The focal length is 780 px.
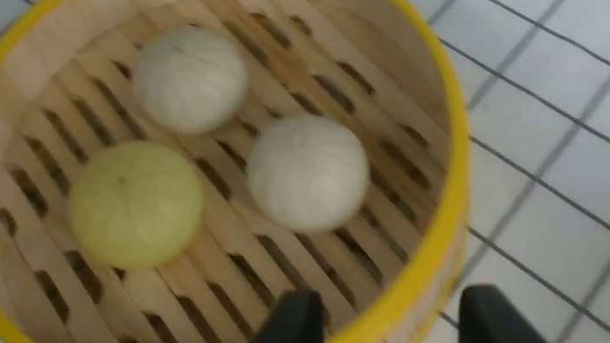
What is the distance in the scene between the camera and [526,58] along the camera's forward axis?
414 mm

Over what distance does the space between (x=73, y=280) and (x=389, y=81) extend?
17.1cm

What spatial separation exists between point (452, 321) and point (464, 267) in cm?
2.8

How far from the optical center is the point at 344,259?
0.34m

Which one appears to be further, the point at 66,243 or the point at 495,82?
the point at 495,82

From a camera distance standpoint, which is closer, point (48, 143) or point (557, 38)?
point (48, 143)

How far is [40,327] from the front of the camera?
33.4 cm

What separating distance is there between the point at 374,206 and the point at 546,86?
4.93 inches

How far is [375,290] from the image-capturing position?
32.8 cm

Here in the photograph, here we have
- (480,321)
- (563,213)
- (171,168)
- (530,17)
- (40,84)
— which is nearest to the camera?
(480,321)

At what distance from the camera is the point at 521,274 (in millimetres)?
355

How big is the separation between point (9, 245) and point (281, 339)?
0.29m

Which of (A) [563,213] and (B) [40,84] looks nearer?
(A) [563,213]

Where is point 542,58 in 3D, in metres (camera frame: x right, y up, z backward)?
(0.128, 0.061, -0.412)

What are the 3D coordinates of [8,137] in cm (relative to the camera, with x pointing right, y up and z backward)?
(-13.9, 1.6, -37.7)

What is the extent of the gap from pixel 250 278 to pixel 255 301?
0.01m

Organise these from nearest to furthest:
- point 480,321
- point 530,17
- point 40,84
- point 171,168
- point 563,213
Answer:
point 480,321
point 171,168
point 563,213
point 40,84
point 530,17

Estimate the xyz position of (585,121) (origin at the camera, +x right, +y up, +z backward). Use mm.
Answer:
(143, 25, -390)

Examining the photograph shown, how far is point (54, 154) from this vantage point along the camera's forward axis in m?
0.39

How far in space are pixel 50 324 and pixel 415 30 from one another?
0.666 ft

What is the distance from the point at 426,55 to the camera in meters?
0.35

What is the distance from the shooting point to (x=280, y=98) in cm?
38.9

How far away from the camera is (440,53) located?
34.0 centimetres
